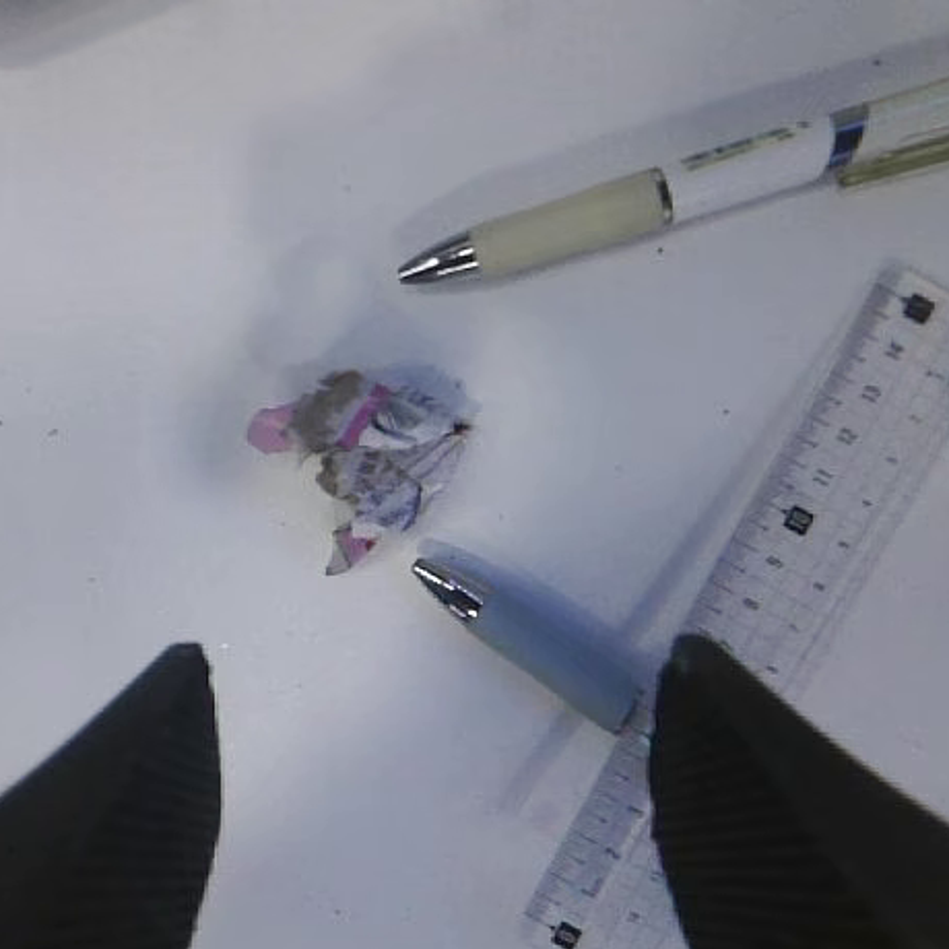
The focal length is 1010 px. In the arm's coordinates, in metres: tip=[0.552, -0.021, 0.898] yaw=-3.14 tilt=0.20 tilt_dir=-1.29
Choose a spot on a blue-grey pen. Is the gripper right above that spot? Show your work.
Blue-grey pen: at (527, 630)
Spot straight below the gripper: (442, 481)
Gap right in the picture: about 0.018 m
Gap up in the picture: about -0.032 m
Picture right, in the arm's axes = (cos(yaw), sin(yaw)) = (cos(-3.14), sin(-3.14)) = (-1.000, -0.002)
Picture up, in the arm's axes = (-sin(yaw), cos(yaw)) = (0.002, -1.000)
Move = gap right * picture right + gap up * picture up = 0.018 * (-1.000, -0.002) + (-0.032) * (0.002, -1.000) = (-0.018, 0.032) m
Target = tip + move = (0.552, -0.021) + (-0.018, 0.032) = (0.534, 0.011) m
Length of the move = sqrt((-0.018)^2 + 0.032^2) = 0.037 m
Lined up (within 0.02 m)? 0.037 >= 0.02, so no
